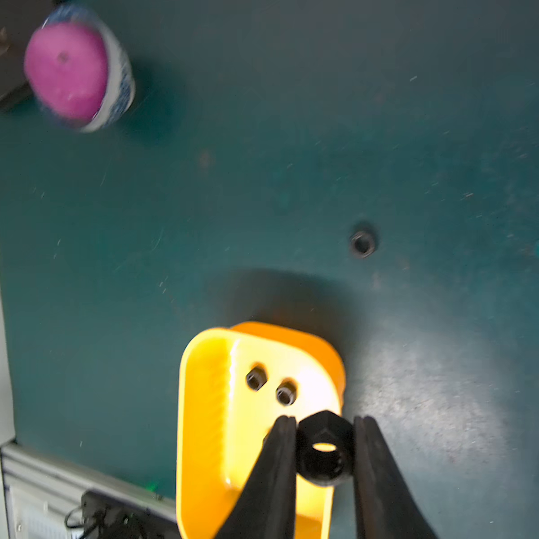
The breadth of the black nut is about 0.016 m.
From where the picture was taken, the black nut is about 0.081 m away.
